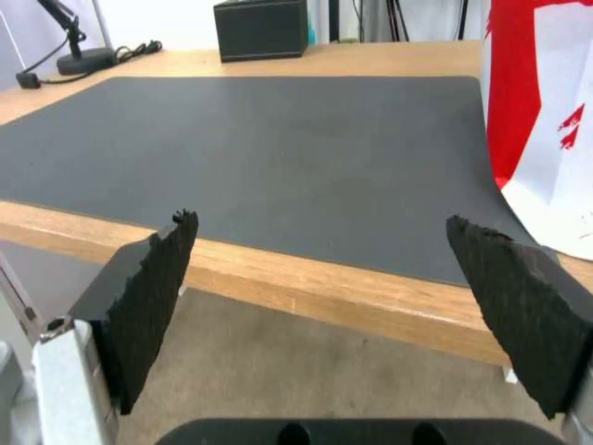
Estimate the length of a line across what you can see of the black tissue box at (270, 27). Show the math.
Real span ≈ 21.2 cm
Opposite edges: (217, 31), (307, 25)
Span in pixels = √((307 - 217)² + (31 - 25)²) = 90 px
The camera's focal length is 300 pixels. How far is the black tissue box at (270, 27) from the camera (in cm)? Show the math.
Distance = focal length × real span / span in pixels = 300 × 21.2 / 90 = 70.7 cm
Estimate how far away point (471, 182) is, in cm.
32.3
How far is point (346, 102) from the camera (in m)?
0.501
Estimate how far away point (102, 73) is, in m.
0.781
